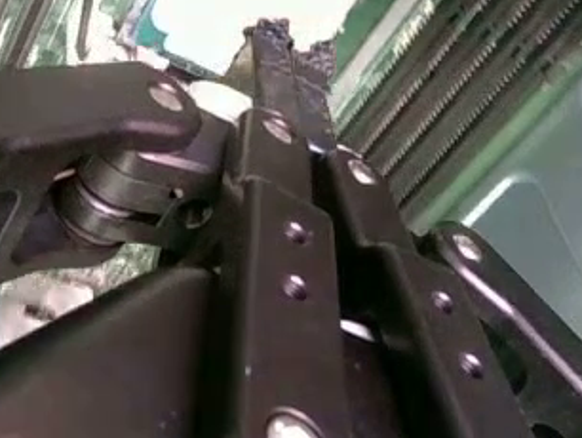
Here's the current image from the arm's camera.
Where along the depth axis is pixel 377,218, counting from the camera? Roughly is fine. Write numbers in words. Twelve centimetres.
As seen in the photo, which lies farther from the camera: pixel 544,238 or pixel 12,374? Pixel 544,238.
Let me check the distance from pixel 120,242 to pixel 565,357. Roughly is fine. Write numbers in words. Six centimetres.
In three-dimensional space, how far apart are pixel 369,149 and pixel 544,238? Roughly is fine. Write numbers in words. Five centimetres.
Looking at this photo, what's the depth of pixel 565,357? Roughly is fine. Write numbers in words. Eleven centimetres.
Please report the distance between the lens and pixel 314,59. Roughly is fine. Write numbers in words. Sixteen centimetres.
